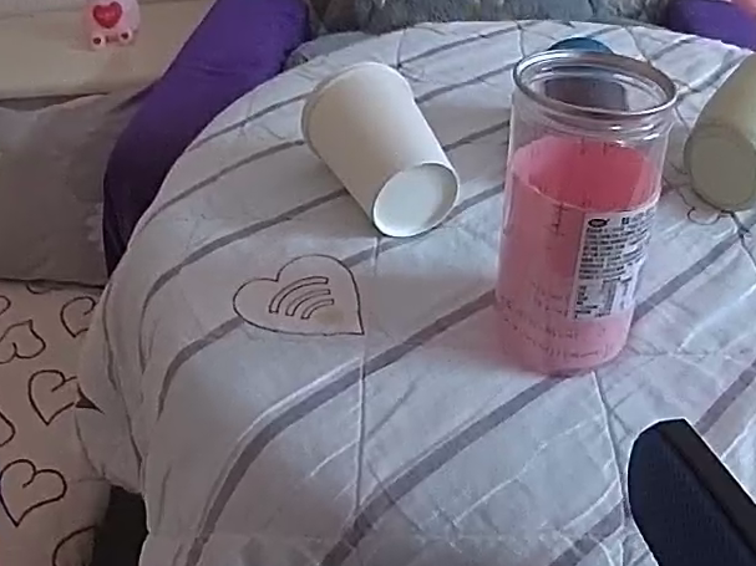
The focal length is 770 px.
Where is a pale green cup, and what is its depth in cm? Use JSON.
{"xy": [754, 129], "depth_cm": 39.2}
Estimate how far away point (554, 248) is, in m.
0.303
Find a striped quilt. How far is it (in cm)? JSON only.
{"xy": [548, 459], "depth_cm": 29.3}
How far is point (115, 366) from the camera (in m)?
0.472
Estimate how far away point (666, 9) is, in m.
1.158
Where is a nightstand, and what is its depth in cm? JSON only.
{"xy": [0, 67], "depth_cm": 141.2}
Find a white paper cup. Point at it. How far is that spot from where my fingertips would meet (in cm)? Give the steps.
Where the fingertips would meet: pixel (304, 406), depth ≈ 13.1 cm
White paper cup: pixel (380, 148), depth ≈ 42.0 cm
Ahead = object depth − fingertip depth = 42.0 − 13.1 = 28.9 cm
Right of the fingertips ≈ 4.1 cm
Down from the fingertips ≈ -6.7 cm
Total distance = √(ahead² + right² + down²) = √(28.9² + 4.1² + (-6.7)²) = 29.9 cm
